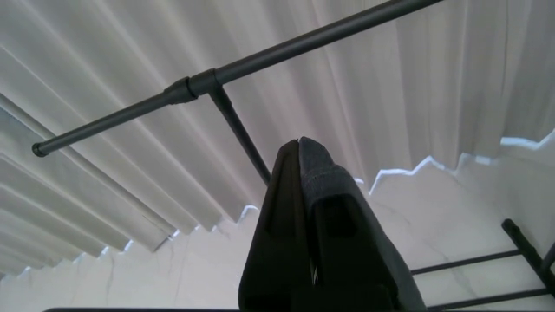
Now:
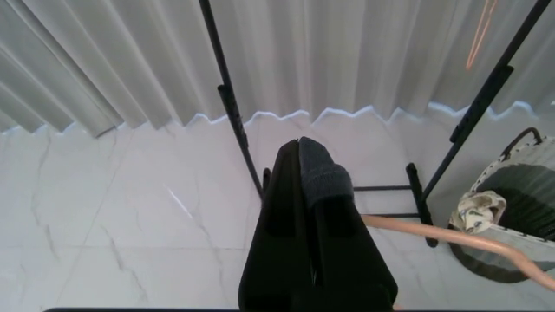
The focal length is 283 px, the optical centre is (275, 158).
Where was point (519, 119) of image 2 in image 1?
out of view
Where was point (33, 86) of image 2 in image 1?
[92, 216]
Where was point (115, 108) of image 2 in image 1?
[167, 220]
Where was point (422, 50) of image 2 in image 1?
[478, 92]
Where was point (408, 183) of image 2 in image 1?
[513, 246]
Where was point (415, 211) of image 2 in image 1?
[540, 285]
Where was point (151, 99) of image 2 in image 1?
[199, 204]
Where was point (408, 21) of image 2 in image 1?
[454, 69]
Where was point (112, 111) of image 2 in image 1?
[164, 222]
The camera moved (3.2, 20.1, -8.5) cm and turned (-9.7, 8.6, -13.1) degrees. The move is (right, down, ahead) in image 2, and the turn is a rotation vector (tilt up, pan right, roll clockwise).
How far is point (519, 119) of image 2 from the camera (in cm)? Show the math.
Match in image 1: out of view, so can't triangulate
Depth by eye: about 149.2 cm
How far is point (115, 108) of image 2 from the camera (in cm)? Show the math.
Match in image 1: (167, 220)
Lens distortion: small
With the camera's turn undone = (167, 220) rotated by (9.7, -8.6, 13.1) degrees = (111, 142)
Disparity in y = 142 - 108 = 34 px
Pixels from centre = 142 - 158 = -16 px
Depth = (focal length * move down - pixels from centre * move ahead) / disparity = (283 * 20.1 - (-16) * (-8.5)) / 34 = (5688.3 - 136) / 34 = 5552.3 / 34 = 163.3 cm
